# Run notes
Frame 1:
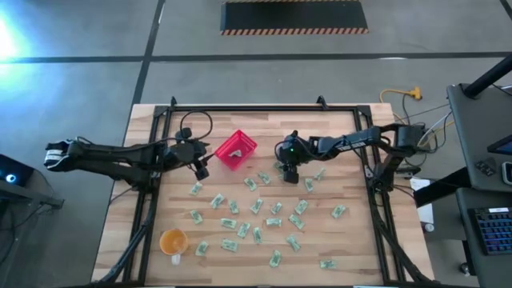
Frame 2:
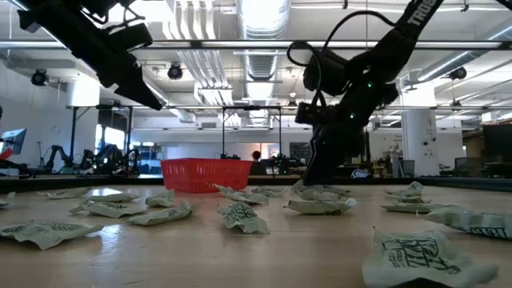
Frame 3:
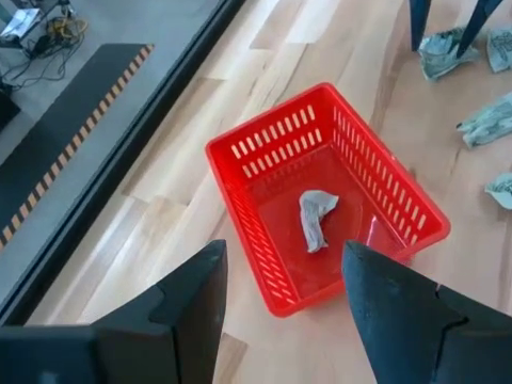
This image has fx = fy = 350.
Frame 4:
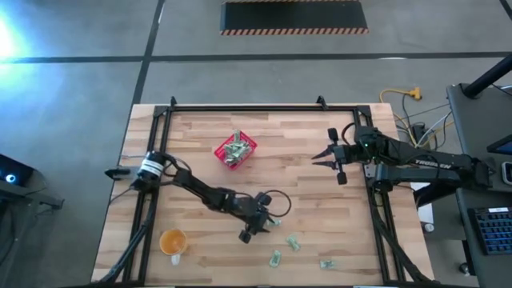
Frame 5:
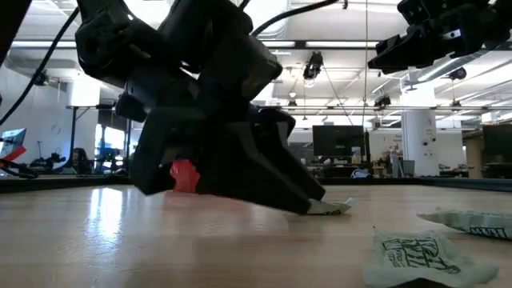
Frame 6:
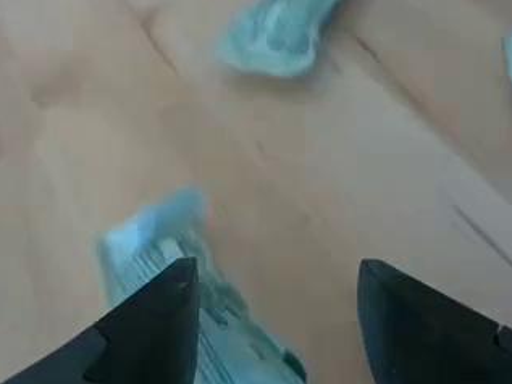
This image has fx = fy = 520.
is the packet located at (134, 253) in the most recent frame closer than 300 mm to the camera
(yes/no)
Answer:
yes
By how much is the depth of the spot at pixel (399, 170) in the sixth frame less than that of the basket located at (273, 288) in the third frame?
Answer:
81 mm
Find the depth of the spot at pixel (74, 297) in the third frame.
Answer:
approximately 310 mm
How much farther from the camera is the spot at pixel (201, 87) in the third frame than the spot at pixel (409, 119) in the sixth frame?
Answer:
270 mm
